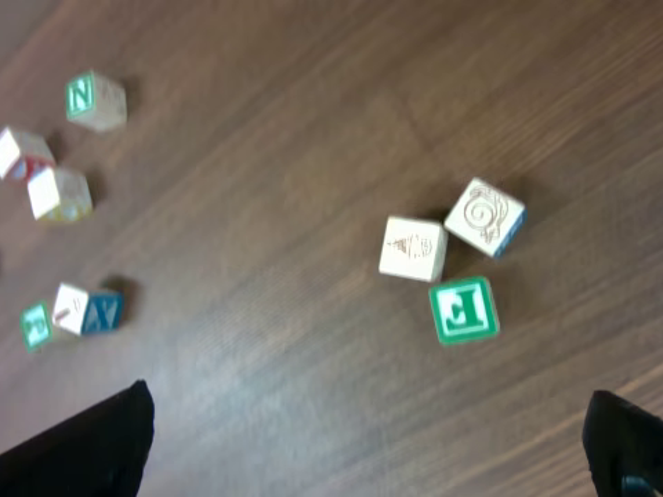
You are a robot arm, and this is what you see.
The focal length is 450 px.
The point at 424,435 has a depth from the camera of 25.3 centimeters.
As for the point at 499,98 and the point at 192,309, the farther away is the point at 192,309.
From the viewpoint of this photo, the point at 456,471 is 24.4 centimeters away.
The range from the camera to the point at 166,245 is 34.4 centimeters.
